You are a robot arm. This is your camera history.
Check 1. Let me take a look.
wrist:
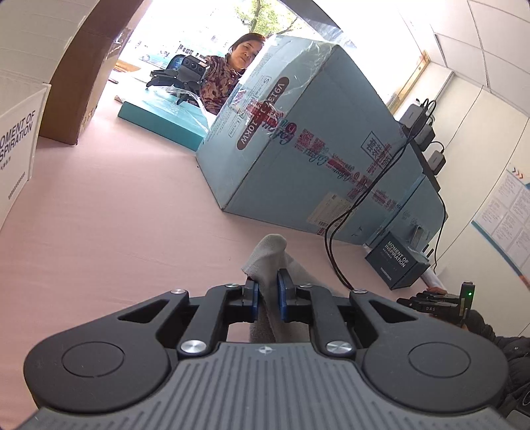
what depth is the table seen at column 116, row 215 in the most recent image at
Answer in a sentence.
The range from the camera to the table seen at column 116, row 215 in the most recent image is 0.213 metres.

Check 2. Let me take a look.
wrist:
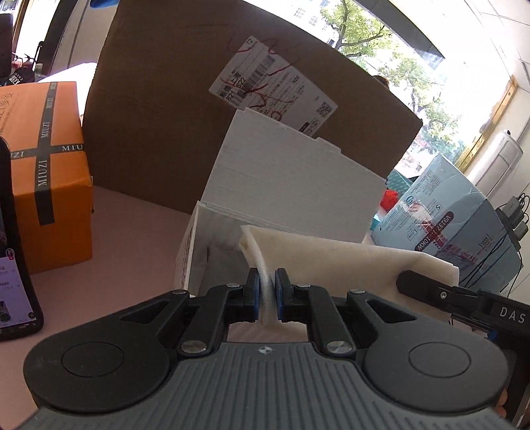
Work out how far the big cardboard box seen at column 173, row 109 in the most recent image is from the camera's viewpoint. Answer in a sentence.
The distance between the lens and the big cardboard box seen at column 173, row 109 in the most recent image is 0.243 metres.

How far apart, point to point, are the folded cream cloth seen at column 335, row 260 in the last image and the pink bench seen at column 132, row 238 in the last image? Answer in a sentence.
In the real scene, the folded cream cloth seen at column 335, row 260 in the last image and the pink bench seen at column 132, row 238 in the last image are separated by 0.239 metres, point to point.

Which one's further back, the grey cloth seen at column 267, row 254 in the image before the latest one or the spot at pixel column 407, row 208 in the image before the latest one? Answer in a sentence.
Of the grey cloth seen at column 267, row 254 in the image before the latest one and the spot at pixel column 407, row 208 in the image before the latest one, the one sitting further away is the spot at pixel column 407, row 208 in the image before the latest one.

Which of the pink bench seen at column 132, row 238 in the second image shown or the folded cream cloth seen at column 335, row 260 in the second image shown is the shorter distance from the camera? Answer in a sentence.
Of the pink bench seen at column 132, row 238 in the second image shown and the folded cream cloth seen at column 335, row 260 in the second image shown, the shallower in depth is the folded cream cloth.

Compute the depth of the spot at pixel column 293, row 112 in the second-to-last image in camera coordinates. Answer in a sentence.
From the lens, the spot at pixel column 293, row 112 in the second-to-last image is about 0.294 metres away.

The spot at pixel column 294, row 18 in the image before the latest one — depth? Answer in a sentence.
The depth at the spot at pixel column 294, row 18 in the image before the latest one is 2.890 metres.

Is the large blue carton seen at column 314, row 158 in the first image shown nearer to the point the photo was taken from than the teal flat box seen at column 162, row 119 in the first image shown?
Yes

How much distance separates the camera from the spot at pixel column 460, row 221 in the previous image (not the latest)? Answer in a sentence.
Measured from the camera, the spot at pixel column 460, row 221 in the previous image (not the latest) is 1.841 metres away.

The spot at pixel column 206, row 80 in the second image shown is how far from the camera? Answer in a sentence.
The distance between the lens and the spot at pixel column 206, row 80 in the second image shown is 0.228 metres.

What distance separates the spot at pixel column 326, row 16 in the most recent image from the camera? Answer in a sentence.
The spot at pixel column 326, row 16 in the most recent image sits 2.626 metres from the camera.

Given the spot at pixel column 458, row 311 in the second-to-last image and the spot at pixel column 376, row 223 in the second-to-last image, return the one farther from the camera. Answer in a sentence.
Measured from the camera, the farther of the spot at pixel column 458, row 311 in the second-to-last image and the spot at pixel column 376, row 223 in the second-to-last image is the spot at pixel column 376, row 223 in the second-to-last image.

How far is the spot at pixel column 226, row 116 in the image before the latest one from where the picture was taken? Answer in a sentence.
From the lens, the spot at pixel column 226, row 116 in the image before the latest one is about 0.384 metres away.

